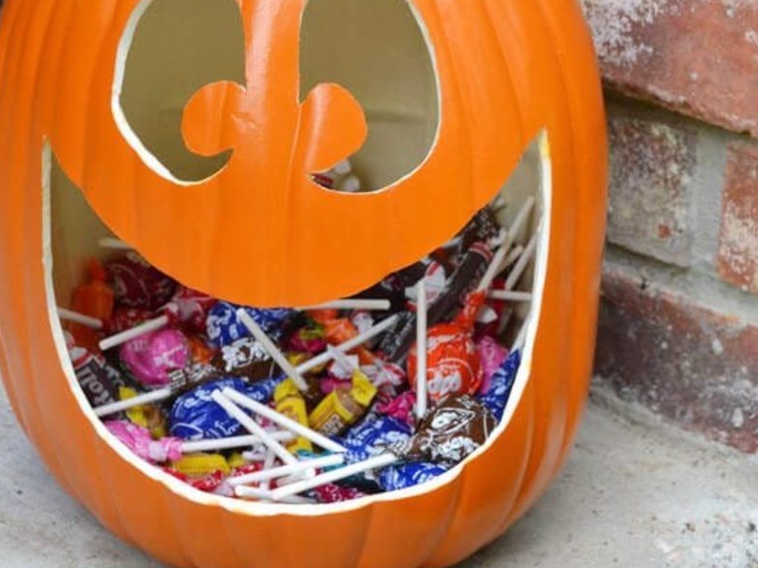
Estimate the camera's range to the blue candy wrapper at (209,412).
1451mm
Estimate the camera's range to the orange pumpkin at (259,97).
1304mm
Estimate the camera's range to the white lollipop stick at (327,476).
1379mm
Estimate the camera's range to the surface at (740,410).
1499mm
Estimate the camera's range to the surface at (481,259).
1516mm
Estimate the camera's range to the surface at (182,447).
1426mm
